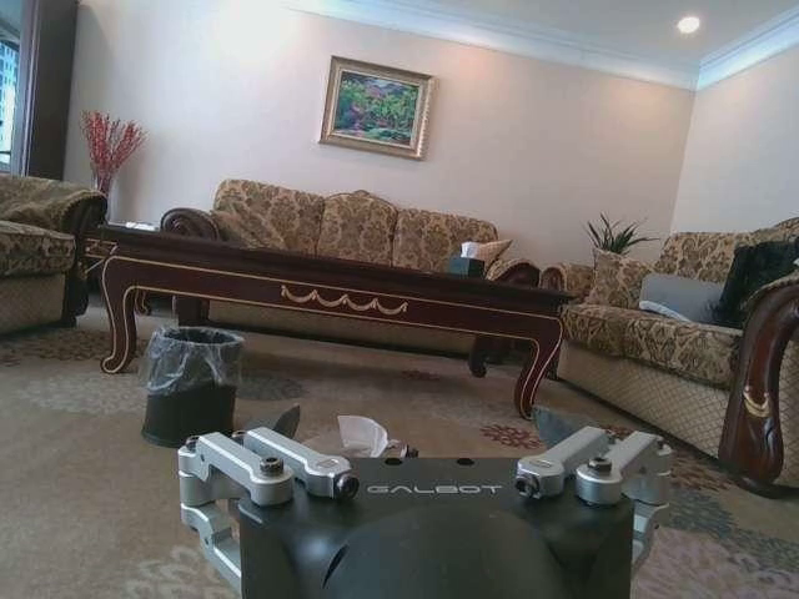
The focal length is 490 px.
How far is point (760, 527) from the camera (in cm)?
121.1
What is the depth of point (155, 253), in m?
1.67
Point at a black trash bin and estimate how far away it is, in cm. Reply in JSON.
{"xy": [190, 384], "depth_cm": 116.1}
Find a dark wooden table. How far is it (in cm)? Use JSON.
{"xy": [313, 292], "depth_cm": 174.3}
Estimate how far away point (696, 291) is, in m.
2.19
